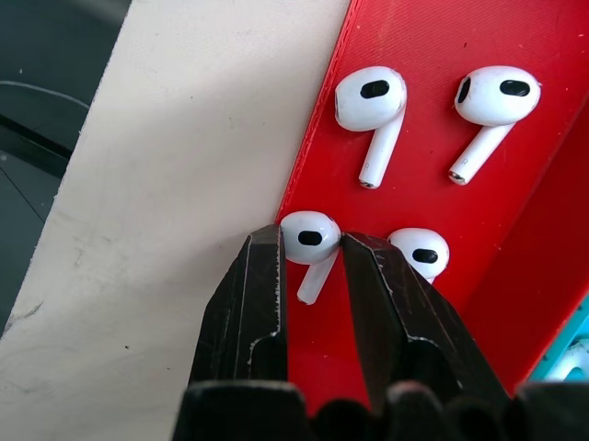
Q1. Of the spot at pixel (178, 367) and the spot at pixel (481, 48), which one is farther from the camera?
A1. the spot at pixel (178, 367)

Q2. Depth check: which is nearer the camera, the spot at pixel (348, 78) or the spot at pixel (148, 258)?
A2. the spot at pixel (348, 78)

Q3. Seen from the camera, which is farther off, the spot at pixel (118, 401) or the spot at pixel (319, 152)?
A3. the spot at pixel (118, 401)

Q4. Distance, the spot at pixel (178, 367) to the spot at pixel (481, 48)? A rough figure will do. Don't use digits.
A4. fourteen centimetres

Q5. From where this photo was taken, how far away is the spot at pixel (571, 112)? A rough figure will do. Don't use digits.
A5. ten centimetres

